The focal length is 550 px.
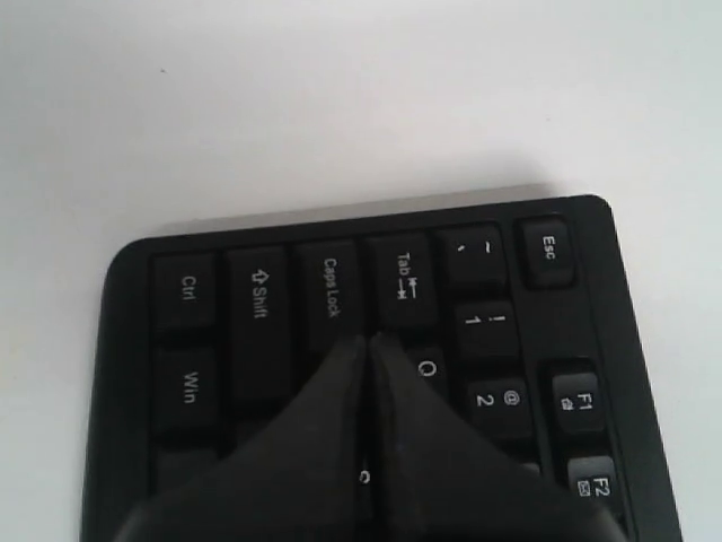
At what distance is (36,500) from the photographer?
0.150m

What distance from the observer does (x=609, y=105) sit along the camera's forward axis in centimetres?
17.6

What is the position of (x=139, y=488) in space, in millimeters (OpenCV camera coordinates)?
(-54, 58, 136)

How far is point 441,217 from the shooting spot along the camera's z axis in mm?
152

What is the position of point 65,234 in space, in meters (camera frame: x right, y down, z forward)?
(-0.088, -0.004, 0.169)

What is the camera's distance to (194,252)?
150mm

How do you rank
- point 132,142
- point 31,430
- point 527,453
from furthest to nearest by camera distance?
point 132,142
point 31,430
point 527,453

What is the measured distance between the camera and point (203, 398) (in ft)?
0.453

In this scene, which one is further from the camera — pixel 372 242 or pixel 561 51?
pixel 561 51

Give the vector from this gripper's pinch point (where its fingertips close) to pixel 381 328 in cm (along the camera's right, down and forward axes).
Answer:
(0.4, -1.4, 2.1)

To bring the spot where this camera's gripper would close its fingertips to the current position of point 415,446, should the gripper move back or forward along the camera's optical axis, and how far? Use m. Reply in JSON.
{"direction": "back", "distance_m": 0.048}

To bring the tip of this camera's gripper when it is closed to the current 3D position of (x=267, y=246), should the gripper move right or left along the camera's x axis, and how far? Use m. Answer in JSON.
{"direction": "left", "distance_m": 0.026}

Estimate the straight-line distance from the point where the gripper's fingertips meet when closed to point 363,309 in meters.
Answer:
0.028

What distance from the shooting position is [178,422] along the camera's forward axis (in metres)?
0.137

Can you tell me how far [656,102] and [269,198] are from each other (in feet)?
0.410

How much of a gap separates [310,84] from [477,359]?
101 mm

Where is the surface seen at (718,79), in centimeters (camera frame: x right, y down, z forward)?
(11.3, -5.3, 17.8)

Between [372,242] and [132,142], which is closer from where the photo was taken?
[372,242]

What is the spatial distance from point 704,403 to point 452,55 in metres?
0.126

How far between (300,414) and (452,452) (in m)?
0.023

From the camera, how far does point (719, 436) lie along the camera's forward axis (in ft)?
0.500

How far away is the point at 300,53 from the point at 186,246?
7.6 cm

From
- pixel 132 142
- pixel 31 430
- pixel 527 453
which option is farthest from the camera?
pixel 132 142

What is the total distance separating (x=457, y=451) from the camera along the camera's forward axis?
7.1cm

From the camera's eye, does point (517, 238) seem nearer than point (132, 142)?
Yes

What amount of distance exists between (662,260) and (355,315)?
0.093 meters

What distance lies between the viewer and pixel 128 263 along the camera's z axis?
0.152 meters
